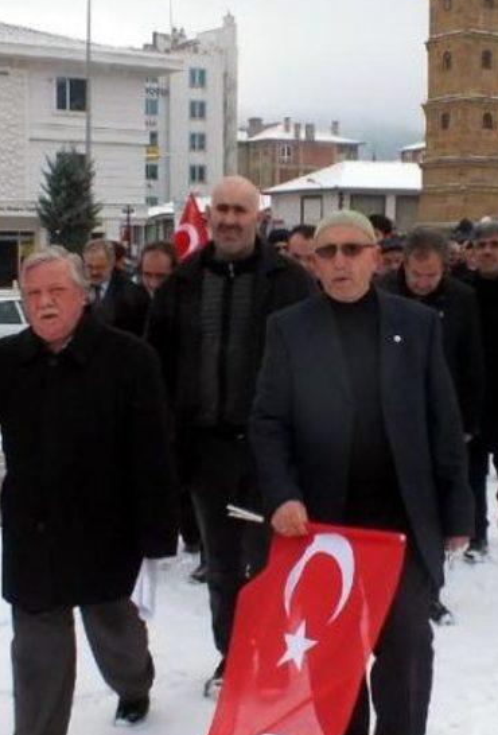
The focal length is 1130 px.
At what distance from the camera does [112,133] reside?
47465 millimetres

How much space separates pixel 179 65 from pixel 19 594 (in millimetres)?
45461

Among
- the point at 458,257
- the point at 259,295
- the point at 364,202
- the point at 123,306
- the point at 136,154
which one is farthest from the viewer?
the point at 364,202

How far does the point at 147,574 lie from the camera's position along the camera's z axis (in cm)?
456

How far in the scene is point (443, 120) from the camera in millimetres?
69004

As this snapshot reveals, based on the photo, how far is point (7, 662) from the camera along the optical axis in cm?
558

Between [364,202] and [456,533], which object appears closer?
[456,533]

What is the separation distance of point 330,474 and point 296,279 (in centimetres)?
120

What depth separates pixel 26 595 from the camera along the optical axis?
4.09 metres

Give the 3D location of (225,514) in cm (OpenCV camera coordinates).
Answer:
(-10, 64, 490)

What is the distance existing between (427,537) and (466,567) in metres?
3.28

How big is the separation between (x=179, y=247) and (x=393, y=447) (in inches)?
222

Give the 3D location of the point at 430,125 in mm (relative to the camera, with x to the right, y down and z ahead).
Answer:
(11351, -15159, 69914)

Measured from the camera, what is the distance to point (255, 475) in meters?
4.75

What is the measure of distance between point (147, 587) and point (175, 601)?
1.98m

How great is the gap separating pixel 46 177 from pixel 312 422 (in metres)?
40.4

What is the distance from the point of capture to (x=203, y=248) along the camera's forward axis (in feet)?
16.4

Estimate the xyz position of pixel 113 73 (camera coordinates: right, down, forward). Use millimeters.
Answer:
(-5628, -12245, 46913)

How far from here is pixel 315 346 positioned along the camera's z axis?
3928 mm

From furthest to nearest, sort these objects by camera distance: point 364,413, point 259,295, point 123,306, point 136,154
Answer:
point 136,154, point 123,306, point 259,295, point 364,413

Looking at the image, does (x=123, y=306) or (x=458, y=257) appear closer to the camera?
(x=123, y=306)

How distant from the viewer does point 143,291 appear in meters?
7.45

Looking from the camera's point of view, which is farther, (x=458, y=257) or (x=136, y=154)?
(x=136, y=154)
